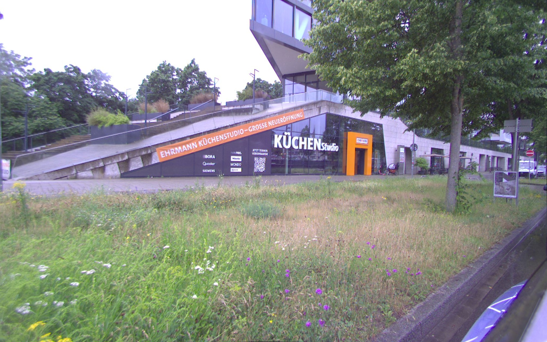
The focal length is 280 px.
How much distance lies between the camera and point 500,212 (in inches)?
295

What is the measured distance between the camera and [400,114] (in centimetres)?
943

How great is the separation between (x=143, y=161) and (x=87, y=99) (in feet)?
94.0

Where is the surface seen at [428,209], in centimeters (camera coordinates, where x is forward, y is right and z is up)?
(760, 426, -108)

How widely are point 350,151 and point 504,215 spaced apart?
19980mm

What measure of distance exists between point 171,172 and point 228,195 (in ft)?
30.9

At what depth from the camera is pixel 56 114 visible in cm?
3293

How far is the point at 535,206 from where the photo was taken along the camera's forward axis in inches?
359

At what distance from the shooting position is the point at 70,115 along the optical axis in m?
34.9

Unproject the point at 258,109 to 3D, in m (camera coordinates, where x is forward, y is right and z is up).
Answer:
(23.06, -0.96, 4.58)

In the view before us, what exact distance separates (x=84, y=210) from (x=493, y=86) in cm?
1056

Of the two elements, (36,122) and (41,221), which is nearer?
(41,221)

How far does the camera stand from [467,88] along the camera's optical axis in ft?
23.9

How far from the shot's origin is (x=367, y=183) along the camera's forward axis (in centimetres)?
1332

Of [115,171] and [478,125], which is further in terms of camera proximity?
[478,125]

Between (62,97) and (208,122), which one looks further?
(62,97)

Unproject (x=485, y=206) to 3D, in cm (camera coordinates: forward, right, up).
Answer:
(844, 643, -110)

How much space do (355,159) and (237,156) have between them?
42.9 ft

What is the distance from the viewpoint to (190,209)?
6.24m

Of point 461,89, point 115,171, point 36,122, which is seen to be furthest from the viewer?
point 36,122

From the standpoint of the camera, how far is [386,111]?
9929mm

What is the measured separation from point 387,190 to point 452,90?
183 inches

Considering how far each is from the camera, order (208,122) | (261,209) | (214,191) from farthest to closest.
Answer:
(208,122), (214,191), (261,209)
